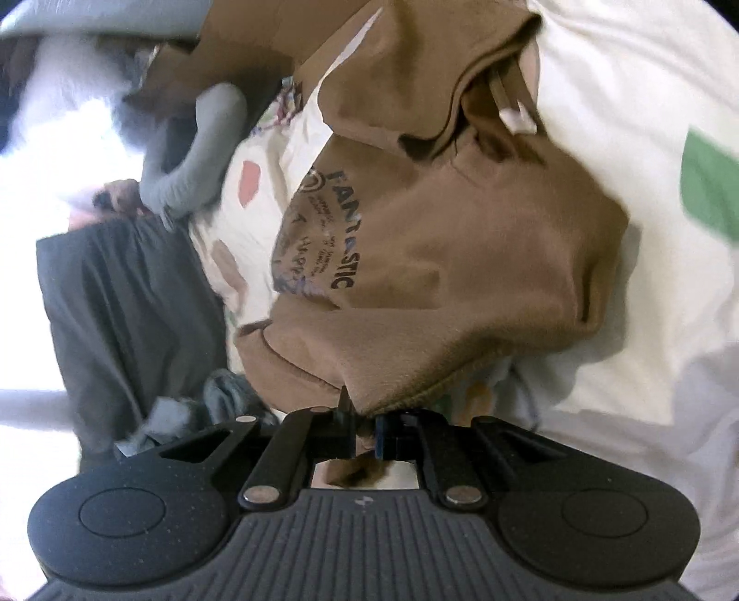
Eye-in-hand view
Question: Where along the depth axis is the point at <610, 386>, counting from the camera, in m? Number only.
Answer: 0.138

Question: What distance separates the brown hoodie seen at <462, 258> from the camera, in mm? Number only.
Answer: 160

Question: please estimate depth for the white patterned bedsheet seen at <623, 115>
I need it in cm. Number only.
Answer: 12.6

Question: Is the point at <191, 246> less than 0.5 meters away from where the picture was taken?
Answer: No.

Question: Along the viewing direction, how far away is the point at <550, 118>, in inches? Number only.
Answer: 6.5

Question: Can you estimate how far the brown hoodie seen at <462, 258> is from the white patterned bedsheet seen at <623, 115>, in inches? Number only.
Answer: 5.2

